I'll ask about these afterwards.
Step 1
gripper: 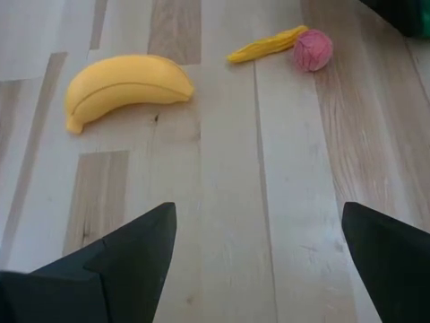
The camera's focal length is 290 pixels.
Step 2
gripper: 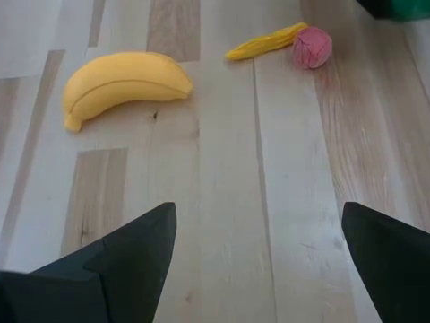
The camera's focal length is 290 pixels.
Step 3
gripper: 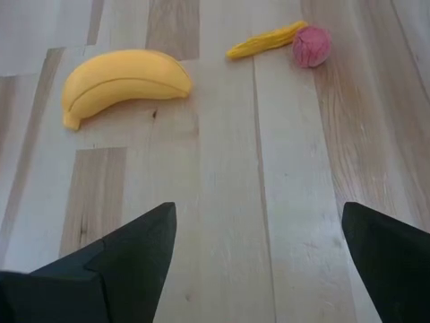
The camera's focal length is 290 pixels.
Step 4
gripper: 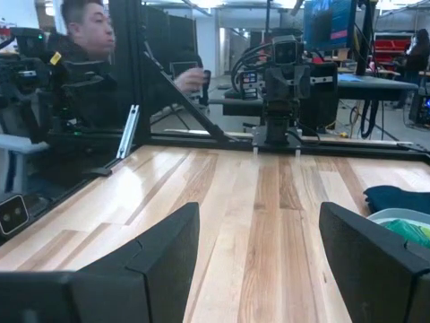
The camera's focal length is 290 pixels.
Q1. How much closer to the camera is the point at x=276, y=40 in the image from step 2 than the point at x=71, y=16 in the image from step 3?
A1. 5.0 centimetres

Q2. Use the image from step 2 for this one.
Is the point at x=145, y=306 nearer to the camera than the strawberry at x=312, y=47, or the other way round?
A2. the point at x=145, y=306

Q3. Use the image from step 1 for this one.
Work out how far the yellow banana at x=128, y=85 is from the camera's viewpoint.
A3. 20.4 centimetres

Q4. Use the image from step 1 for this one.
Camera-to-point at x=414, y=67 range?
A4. 21.1 centimetres

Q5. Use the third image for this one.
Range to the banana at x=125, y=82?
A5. 20.3 centimetres

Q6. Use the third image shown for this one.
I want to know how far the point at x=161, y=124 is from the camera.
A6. 21.7 centimetres

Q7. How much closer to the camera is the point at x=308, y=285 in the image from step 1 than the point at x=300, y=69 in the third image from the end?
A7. 5.7 centimetres

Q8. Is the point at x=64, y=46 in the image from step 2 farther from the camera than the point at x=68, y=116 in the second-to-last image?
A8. yes

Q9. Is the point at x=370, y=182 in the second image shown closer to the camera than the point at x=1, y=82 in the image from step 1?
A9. yes

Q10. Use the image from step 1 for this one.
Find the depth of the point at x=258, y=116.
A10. 21.2 centimetres

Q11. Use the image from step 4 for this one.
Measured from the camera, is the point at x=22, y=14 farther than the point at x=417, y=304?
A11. yes

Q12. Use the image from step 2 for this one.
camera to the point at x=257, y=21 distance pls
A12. 24.5 centimetres

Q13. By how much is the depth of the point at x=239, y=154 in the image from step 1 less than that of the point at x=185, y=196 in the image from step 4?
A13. 32.1 centimetres

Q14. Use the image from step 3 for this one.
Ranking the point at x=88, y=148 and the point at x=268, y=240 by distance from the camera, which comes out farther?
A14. the point at x=88, y=148

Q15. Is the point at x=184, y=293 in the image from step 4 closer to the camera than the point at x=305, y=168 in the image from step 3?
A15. yes

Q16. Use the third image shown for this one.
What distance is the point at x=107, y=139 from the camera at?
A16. 21.8 centimetres

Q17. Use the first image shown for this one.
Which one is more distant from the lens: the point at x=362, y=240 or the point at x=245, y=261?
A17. the point at x=245, y=261

